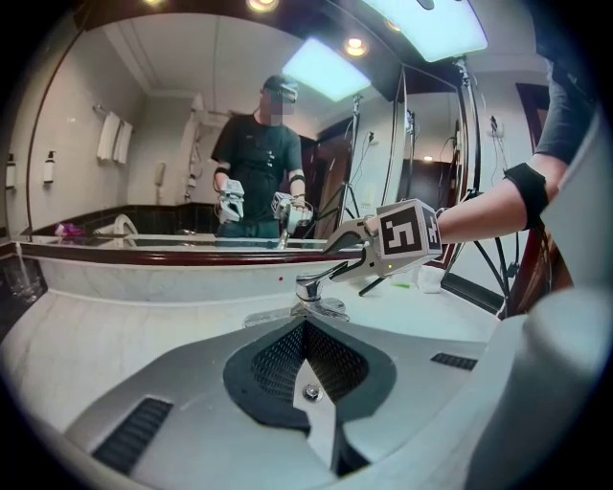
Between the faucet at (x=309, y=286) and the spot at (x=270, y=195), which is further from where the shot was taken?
the spot at (x=270, y=195)
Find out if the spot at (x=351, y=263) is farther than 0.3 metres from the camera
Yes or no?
yes
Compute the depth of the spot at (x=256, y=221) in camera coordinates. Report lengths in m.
roughly 0.877 metres
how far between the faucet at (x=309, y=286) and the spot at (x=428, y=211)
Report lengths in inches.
roughly 9.4 inches
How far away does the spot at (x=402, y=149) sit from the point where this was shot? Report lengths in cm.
roughly 75.0 centimetres
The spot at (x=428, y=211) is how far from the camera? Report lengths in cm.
roughly 14.1 centimetres
